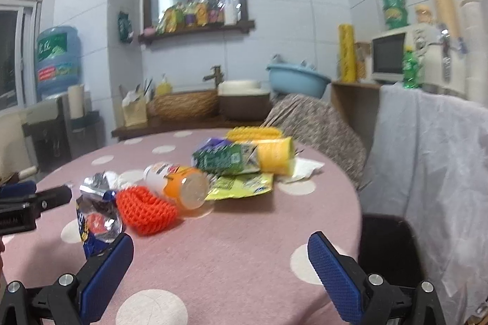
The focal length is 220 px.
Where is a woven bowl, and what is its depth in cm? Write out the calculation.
Pixel: (197, 104)
Endpoints: (185, 92), (187, 119)
Size in the image = √((187 - 185)² + (119 - 92)²) = 27 px
True size ≈ 13.1 cm
Distance = focal length × true size / size in the image = 220 × 13.1 / 27 = 106.7 cm
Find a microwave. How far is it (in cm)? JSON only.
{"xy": [382, 55], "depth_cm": 68.5}
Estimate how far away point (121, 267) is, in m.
0.093
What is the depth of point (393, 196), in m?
0.552
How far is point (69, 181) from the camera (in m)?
0.448
